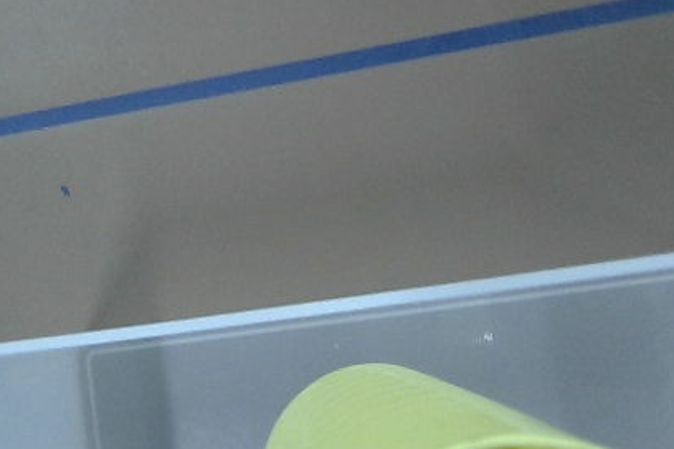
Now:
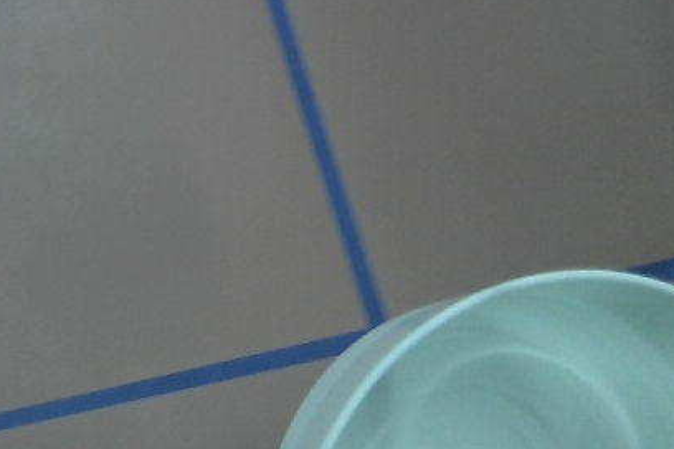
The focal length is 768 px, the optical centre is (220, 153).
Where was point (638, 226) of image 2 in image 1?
out of view
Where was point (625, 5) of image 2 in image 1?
out of view
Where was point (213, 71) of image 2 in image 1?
out of view
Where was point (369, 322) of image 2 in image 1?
out of view
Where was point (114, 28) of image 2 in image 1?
out of view
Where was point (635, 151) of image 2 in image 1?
out of view
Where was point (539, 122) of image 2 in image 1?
out of view
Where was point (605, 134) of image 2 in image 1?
out of view
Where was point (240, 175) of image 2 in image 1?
out of view
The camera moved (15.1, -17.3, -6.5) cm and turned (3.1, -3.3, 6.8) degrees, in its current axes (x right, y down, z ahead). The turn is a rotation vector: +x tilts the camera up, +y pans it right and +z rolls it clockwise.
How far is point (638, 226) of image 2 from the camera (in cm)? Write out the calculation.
In image 1: out of view, so can't triangulate
Depth ≈ 35.7 cm
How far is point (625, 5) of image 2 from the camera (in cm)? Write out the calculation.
In image 1: out of view, so can't triangulate
Depth ≈ 37.0 cm
